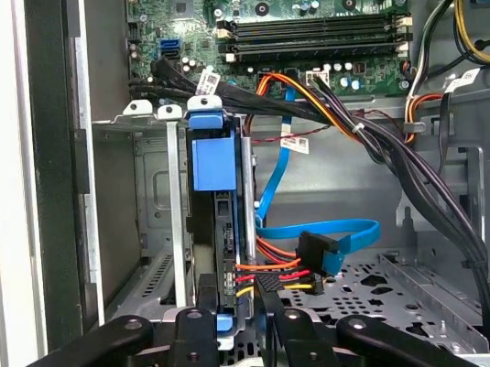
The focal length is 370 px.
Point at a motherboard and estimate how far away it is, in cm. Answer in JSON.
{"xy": [236, 3], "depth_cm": 31.9}
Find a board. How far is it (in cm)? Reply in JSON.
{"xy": [171, 10], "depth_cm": 32.3}
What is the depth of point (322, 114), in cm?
26.6
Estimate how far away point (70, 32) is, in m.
0.175
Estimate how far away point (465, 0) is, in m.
0.316
